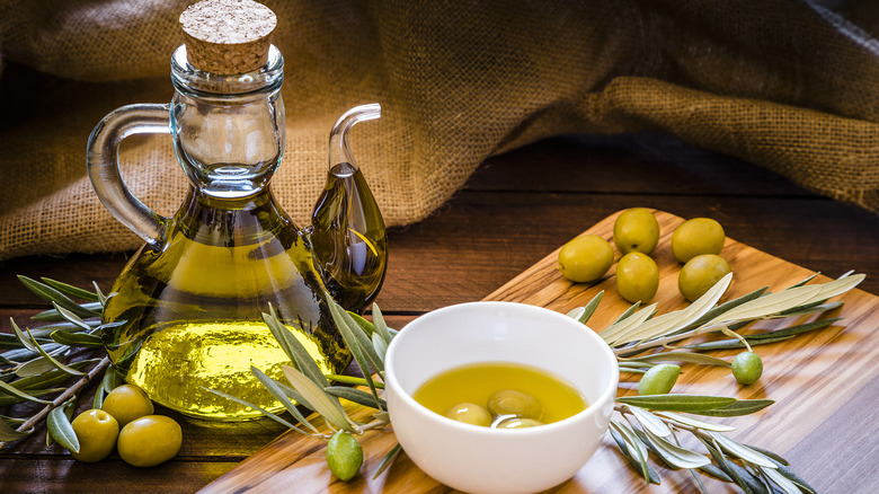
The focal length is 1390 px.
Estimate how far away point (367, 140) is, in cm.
85.2
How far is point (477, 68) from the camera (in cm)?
84.4
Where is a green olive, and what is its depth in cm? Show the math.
Pixel: (149, 440)
Edge pixels: (118, 449), (181, 431)
Span in pixels = √((181 - 118)² + (449 - 431)²) = 66 px
Real span ≈ 2.7 cm
Depth = focal length · real span / span in pixels = 1390 · 2.7 / 66 = 56.9 cm
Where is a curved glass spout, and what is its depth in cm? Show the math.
Pixel: (349, 223)
Edge pixels: (345, 113), (352, 309)
Span in pixels = √((352 - 345)² + (309 - 113)²) = 196 px
Real span ≈ 9.0 cm
Depth = focal length · real span / span in pixels = 1390 · 9.0 / 196 = 63.8 cm
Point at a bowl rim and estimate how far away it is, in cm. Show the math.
Pixel: (488, 431)
Edge pixels: (384, 368), (616, 379)
Span in pixels = √((616 - 384)² + (379 - 368)²) = 232 px
Real span ≈ 8.5 cm
Depth = focal length · real span / span in pixels = 1390 · 8.5 / 232 = 50.9 cm
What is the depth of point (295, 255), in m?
0.600
